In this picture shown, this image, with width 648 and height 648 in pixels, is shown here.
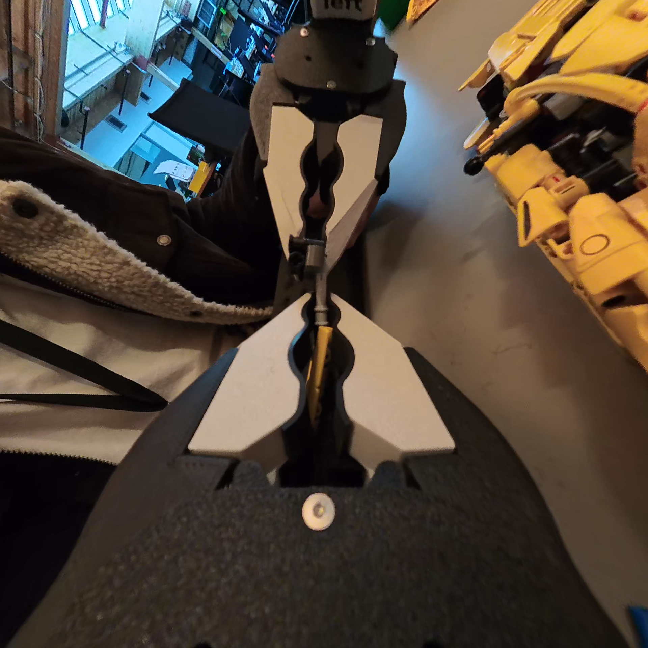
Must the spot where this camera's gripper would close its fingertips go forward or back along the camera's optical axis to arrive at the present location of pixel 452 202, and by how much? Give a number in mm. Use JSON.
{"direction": "forward", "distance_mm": 32}

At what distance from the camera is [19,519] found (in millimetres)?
174

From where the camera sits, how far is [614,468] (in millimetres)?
89

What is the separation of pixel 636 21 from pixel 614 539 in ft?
0.477

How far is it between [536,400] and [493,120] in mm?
172

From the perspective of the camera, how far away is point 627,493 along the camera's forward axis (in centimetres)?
8.5

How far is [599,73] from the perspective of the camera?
7.3 centimetres

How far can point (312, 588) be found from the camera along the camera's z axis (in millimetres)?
41

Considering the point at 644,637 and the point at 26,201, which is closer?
the point at 644,637

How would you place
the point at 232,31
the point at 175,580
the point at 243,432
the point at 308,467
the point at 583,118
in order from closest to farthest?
1. the point at 175,580
2. the point at 243,432
3. the point at 583,118
4. the point at 308,467
5. the point at 232,31

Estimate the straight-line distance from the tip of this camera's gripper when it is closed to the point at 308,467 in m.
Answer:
0.101

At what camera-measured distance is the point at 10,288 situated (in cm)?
22.9

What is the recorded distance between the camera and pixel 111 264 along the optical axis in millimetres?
239

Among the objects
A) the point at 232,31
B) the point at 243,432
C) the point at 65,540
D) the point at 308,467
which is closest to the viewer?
the point at 243,432

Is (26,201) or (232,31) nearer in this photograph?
(26,201)

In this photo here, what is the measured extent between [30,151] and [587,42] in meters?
0.404

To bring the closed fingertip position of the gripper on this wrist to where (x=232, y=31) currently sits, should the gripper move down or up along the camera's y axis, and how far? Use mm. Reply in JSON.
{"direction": "up", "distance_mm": 4512}

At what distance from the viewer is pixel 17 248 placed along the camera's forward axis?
0.211 meters

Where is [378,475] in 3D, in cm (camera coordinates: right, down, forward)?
(1.2, 3.2, 5.8)

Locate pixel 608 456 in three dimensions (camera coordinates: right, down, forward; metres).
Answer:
(0.095, 0.044, 0.091)

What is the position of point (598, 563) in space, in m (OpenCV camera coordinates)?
(0.085, 0.074, 0.084)

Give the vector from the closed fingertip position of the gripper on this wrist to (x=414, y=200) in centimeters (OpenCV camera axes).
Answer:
(7.2, -8.2, 6.3)

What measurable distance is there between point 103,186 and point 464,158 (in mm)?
343

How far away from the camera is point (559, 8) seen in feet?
0.402

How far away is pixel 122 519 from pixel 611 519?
13.5cm

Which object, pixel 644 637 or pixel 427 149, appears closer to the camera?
pixel 644 637

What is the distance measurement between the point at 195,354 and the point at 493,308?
289mm
